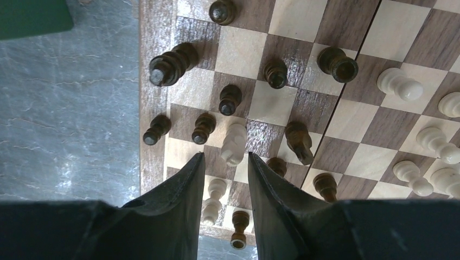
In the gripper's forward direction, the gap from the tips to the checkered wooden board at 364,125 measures 3cm.
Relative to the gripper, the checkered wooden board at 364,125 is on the right.
